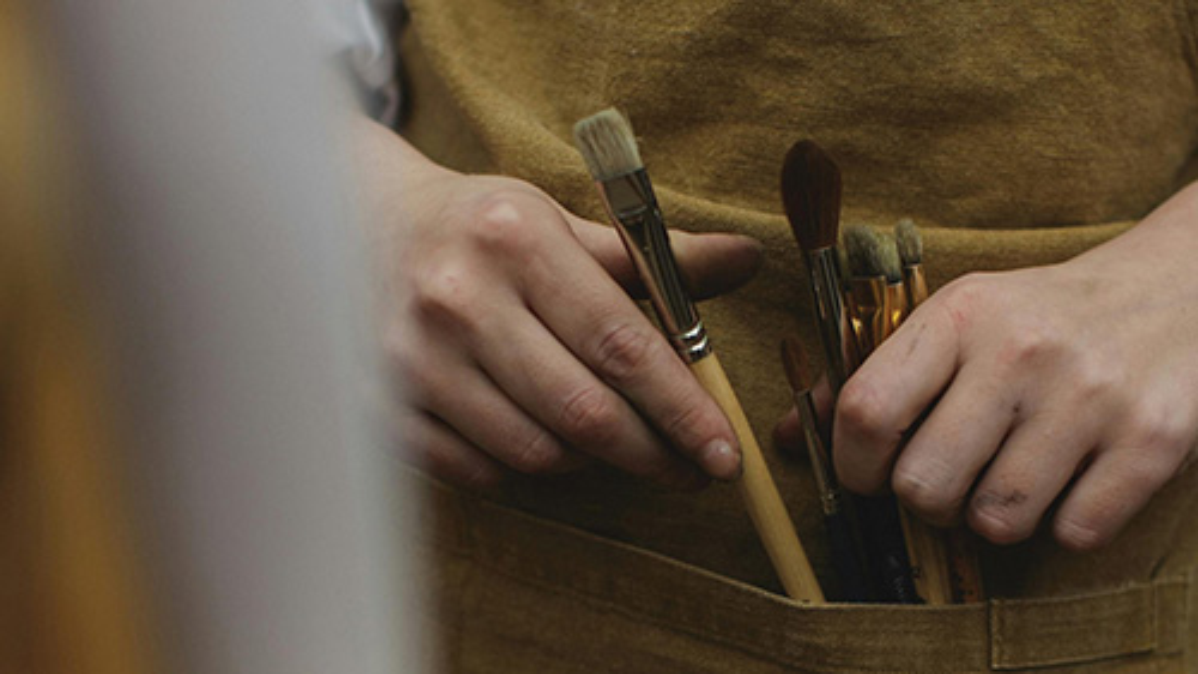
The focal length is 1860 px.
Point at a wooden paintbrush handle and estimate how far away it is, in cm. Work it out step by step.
Pixel: (763, 492)
Opposite edges: (708, 356), (813, 603)
Size in the image = √((813 − 708)² + (603 − 356)²) = 268 px
Real size ≈ 10.4 cm
Distance from the camera = focal length × real size / size in the image = 1860 × 10.4 / 268 = 72.2 cm
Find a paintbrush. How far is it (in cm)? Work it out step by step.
Pixel: (686, 327)
Opposite edges: (595, 116), (811, 600)
Size in the image = √((811 − 595)² + (600 − 116)²) = 530 px
Real size ≈ 20.0 cm
Distance from the camera = focal length × real size / size in the image = 1860 × 20.0 / 530 = 70.2 cm
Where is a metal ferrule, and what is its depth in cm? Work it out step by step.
Pixel: (655, 260)
Opposite edges: (621, 176), (696, 358)
Size in the image = √((696 − 621)² + (358 − 176)²) = 197 px
Real size ≈ 7.4 cm
Distance from the camera = focal length × real size / size in the image = 1860 × 7.4 / 197 = 69.9 cm
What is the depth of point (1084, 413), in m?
0.70
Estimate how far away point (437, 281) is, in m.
0.72
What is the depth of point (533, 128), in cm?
79.5
